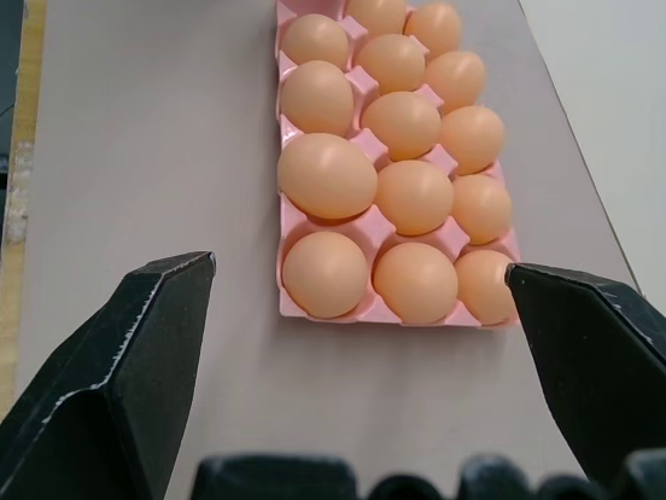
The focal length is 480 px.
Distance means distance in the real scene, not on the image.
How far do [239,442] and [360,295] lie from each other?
0.080m

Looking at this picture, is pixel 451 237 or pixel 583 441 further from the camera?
pixel 451 237

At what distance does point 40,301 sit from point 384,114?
188 millimetres

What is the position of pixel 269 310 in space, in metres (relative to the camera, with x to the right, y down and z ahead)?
(-0.030, 0.029, 0.230)

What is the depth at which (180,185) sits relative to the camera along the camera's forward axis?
24.1cm

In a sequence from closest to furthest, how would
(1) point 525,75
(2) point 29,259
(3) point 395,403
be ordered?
1. (2) point 29,259
2. (3) point 395,403
3. (1) point 525,75

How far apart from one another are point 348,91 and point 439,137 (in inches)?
2.58

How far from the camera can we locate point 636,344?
0.065 m

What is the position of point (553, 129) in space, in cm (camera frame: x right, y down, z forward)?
(17.9, -9.8, 38.4)

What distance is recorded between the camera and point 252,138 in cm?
27.1

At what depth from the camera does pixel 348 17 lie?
29.7cm

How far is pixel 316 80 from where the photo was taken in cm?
24.1

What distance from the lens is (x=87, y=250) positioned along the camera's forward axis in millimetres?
211

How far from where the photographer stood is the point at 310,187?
0.217m

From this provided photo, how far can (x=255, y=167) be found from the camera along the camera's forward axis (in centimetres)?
26.3

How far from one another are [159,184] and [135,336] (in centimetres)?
18.9

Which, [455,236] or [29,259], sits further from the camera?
[455,236]

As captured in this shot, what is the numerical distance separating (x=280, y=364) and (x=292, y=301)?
0.112ft

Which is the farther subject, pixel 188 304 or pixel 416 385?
pixel 416 385

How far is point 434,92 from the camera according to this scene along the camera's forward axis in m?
0.299

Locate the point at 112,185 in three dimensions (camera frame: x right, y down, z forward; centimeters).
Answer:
(-10.7, -3.1, 22.8)

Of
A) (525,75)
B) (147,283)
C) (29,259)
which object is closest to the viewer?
(147,283)

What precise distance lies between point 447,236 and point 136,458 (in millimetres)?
204
